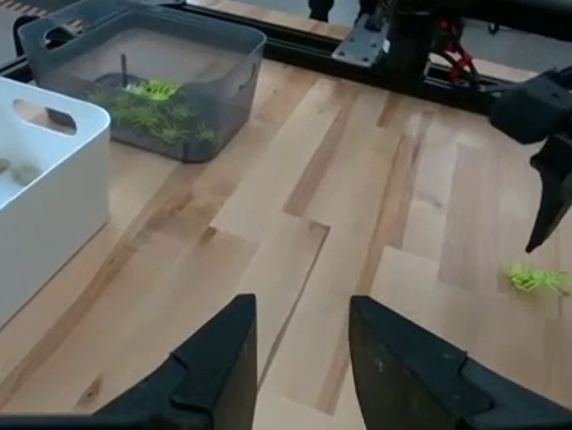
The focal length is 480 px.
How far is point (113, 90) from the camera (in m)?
0.416
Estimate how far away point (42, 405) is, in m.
0.257
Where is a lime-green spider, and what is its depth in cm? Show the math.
Pixel: (529, 278)
Opposite edges: (509, 275), (566, 285)
Span in pixels = √((566 − 509)² + (285 − 275)²) = 58 px
Actual span ≈ 4.5 cm
Depth = focal length × actual span ÷ span in pixels = 480 × 4.5 ÷ 58 = 37.2 cm
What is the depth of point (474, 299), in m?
0.344
